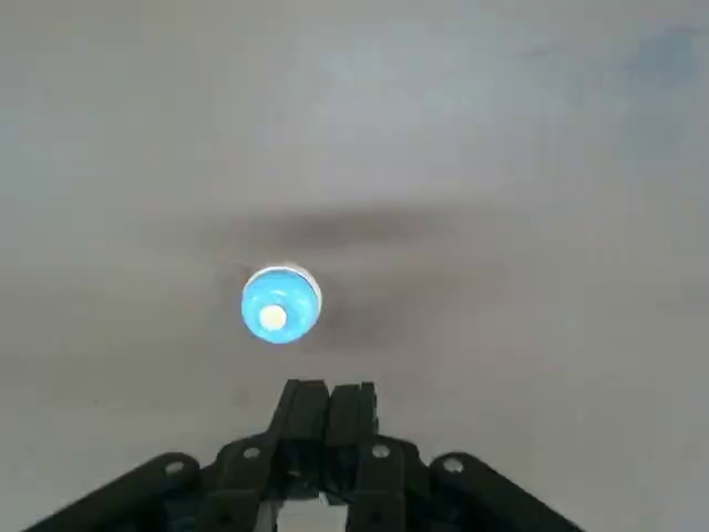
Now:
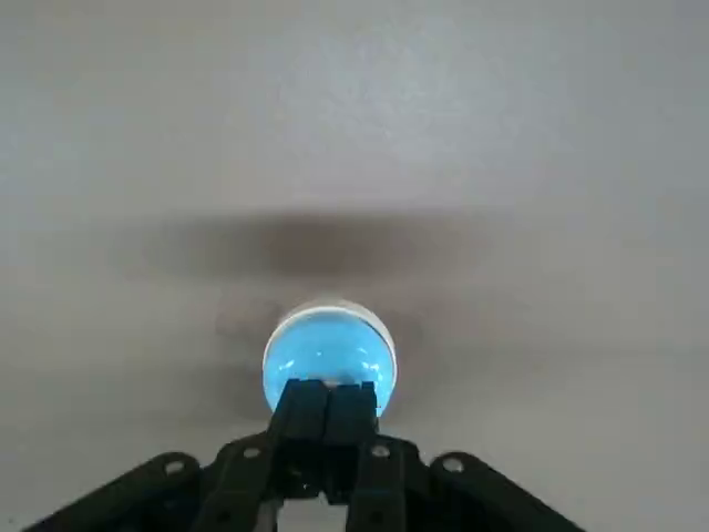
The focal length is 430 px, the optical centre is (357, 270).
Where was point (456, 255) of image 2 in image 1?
[352, 236]
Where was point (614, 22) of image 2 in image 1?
[430, 102]
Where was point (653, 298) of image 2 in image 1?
[470, 259]
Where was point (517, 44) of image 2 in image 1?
[377, 115]
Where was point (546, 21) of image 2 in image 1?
[392, 102]
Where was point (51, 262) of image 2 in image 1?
[119, 244]
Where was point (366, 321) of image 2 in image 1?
[299, 275]
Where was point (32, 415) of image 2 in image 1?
[110, 335]
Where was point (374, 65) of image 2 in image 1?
[298, 129]
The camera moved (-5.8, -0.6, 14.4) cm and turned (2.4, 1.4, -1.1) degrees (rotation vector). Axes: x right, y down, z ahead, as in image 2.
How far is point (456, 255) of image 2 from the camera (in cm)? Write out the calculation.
Same point in image 1: (352, 236)
Lens distortion: small
Corrected for the turn = (352, 236) rotated by (-2.4, -1.4, 1.1) degrees = (342, 254)
Shift in x = 342 - 456 = -114 px
Pixels from centre = 342 - 357 = -15 px
Depth = (focal length * move right - pixels from centre * move ahead) / shift = (430 * (-5.8) - (-15) * 14.4) / (-114) = (-2494 - (-216)) / (-114) = -2278 / (-114) = 20.0 cm
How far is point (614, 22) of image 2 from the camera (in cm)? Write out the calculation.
Same point in image 1: (430, 102)
Lens distortion: small
Corrected for the turn = (430, 102) rotated by (-2.4, -1.4, 1.1) degrees = (421, 124)
Shift in x = 421 - 614 = -193 px
Pixels from centre = 421 - 357 = 64 px
Depth = (focal length * move right - pixels from centre * move ahead) / shift = (430 * (-5.8) - 64 * 14.4) / (-193) = (-2494 - 921.6) / (-193) = -3415.6 / (-193) = 17.7 cm
